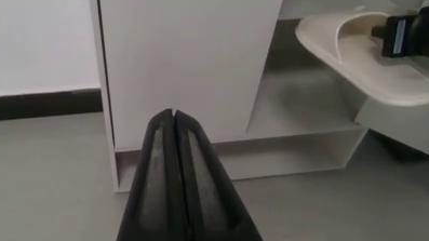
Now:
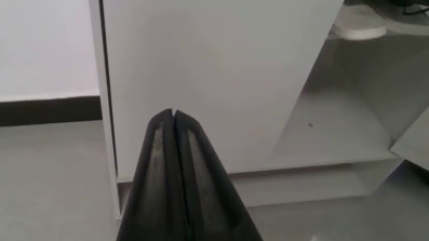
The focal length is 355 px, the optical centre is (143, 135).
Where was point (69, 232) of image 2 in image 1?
[75, 205]
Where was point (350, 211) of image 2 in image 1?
[324, 181]
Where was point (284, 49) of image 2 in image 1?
[247, 25]
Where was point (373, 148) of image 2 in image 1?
[337, 119]
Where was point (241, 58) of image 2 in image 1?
[212, 34]
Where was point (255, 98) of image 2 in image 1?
[228, 70]
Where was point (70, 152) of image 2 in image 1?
[74, 138]
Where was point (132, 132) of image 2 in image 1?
[127, 101]
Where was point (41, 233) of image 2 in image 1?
[50, 206]
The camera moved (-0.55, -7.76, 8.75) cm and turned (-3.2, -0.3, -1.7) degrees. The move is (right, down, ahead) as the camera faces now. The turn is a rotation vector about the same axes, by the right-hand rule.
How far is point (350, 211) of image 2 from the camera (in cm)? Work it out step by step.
In image 1: (324, 181)
Lens distortion: small
With the camera's turn undone = (324, 181) rotated by (3.2, 0.3, 1.7) degrees = (324, 166)
Disparity in y = 166 - 211 = -45 px
Pixels from centre = 166 - 135 = 31 px
Depth = (focal length · move down - pixels from centre · move ahead) / disparity = (355 · (-7.76) - 31 · 8.75) / (-45) = (-2754.8 - 271.25) / (-45) = -3026.05 / (-45) = 67.2 cm
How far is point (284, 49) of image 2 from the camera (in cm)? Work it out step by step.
In image 1: (247, 25)
Lens distortion: small
With the camera's turn undone = (247, 25) rotated by (3.2, 0.3, 1.7) degrees = (255, 6)
Disparity in y = 6 - 49 = -43 px
Pixels from centre = 6 - 135 = -129 px
Depth = (focal length · move down - pixels from centre · move ahead) / disparity = (355 · (-7.76) - (-129) · 8.75) / (-43) = (-2754.8 - (-1128.75)) / (-43) = -1626.05 / (-43) = 37.8 cm
